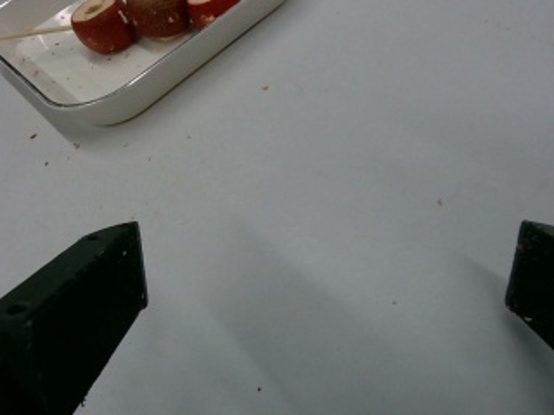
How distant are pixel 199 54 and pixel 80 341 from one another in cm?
14.5

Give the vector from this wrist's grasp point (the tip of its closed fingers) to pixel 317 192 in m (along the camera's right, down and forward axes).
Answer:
(0.001, -0.012, 0.019)

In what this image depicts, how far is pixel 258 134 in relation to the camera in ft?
0.503

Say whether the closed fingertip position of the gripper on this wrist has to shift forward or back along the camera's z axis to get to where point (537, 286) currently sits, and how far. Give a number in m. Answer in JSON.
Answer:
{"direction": "back", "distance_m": 0.038}

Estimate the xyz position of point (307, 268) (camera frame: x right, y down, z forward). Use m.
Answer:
(0.010, 0.019, 0.117)

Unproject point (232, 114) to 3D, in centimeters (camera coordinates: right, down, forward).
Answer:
(-1.9, -4.0, 16.3)

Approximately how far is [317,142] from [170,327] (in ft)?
0.272

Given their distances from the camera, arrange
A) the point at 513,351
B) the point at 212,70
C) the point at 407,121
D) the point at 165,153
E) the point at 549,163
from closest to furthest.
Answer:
the point at 513,351 → the point at 549,163 → the point at 407,121 → the point at 165,153 → the point at 212,70

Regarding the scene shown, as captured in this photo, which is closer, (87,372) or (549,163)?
(87,372)

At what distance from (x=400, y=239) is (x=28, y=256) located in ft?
0.446

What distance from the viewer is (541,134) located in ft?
0.406

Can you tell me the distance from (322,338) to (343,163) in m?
0.062

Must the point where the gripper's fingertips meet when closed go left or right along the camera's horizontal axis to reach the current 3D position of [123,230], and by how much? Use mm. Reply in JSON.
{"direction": "left", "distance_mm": 46}

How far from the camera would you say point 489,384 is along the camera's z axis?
0.089 m

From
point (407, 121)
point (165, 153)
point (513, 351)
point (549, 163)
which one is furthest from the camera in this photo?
point (165, 153)

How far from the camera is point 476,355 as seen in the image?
0.306ft

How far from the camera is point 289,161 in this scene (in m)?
0.142

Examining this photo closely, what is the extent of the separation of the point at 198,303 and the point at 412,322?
0.064m

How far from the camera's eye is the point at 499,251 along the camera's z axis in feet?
0.348

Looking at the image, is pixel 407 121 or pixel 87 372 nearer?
pixel 87 372

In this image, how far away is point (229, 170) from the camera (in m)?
0.146

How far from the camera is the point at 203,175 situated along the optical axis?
148mm

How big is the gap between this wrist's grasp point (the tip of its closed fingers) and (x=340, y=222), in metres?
0.014

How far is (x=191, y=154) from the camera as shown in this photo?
15.6 cm

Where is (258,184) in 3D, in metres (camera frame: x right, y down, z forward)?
(-0.007, -0.009, 0.139)

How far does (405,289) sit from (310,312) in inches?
1.11

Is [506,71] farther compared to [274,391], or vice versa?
[506,71]
